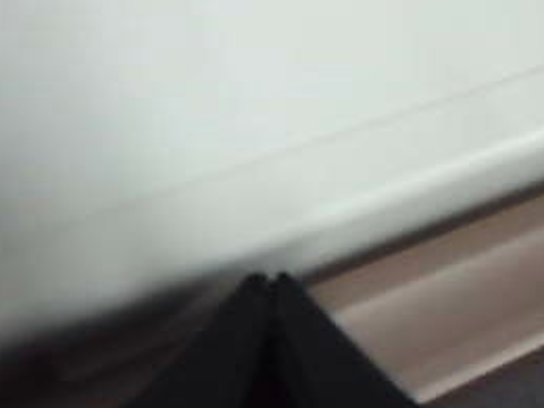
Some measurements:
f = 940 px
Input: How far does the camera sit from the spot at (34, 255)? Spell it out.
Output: thirteen centimetres
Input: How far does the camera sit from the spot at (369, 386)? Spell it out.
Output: ten centimetres
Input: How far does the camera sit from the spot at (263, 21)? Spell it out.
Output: sixteen centimetres
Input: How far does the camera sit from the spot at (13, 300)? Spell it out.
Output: thirteen centimetres
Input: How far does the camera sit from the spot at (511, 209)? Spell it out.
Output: seventeen centimetres
